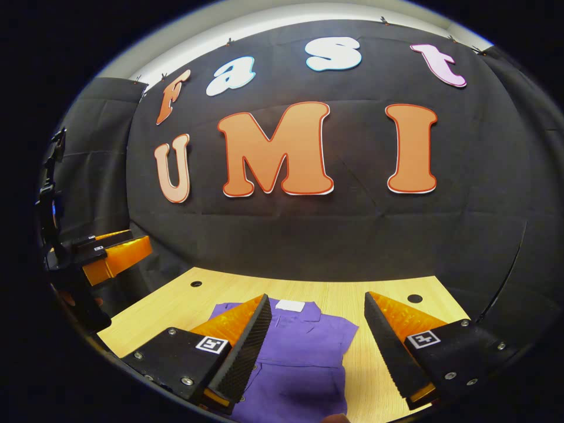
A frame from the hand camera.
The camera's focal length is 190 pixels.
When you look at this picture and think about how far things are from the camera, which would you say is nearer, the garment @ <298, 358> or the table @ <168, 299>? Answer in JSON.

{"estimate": "garment"}

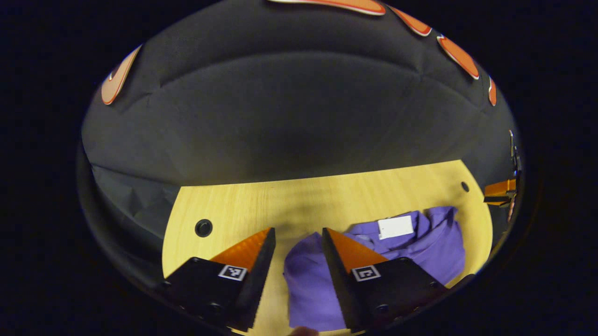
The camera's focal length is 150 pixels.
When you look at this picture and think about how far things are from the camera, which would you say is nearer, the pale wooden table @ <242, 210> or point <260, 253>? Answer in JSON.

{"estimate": "point <260, 253>"}

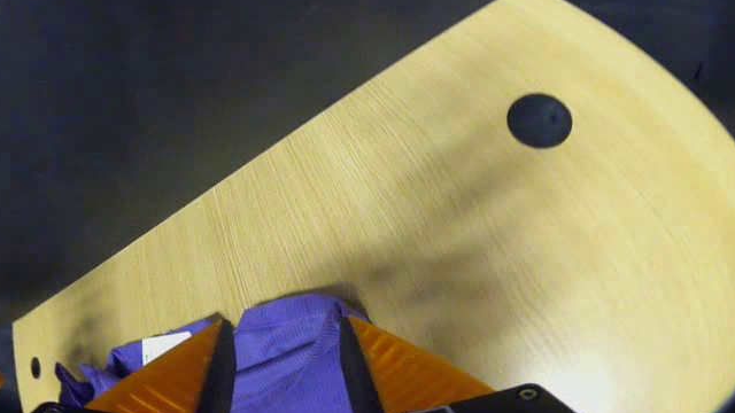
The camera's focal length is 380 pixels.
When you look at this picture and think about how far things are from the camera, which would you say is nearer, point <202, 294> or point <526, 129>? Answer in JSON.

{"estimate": "point <526, 129>"}

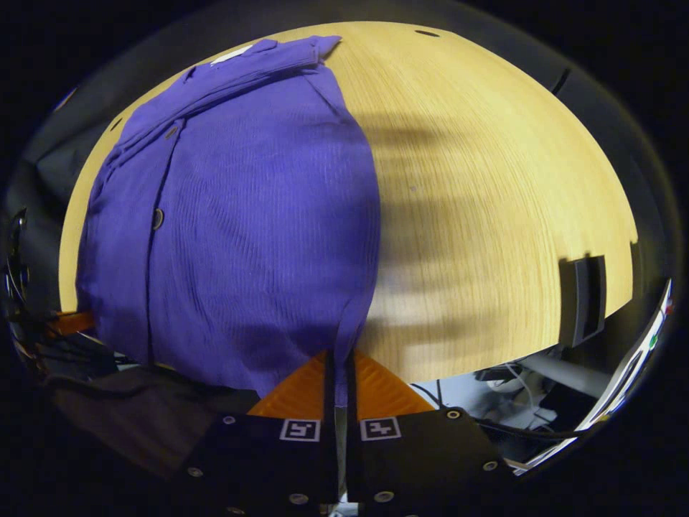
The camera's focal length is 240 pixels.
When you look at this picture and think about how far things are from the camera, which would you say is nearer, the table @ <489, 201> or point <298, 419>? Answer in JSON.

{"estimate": "point <298, 419>"}

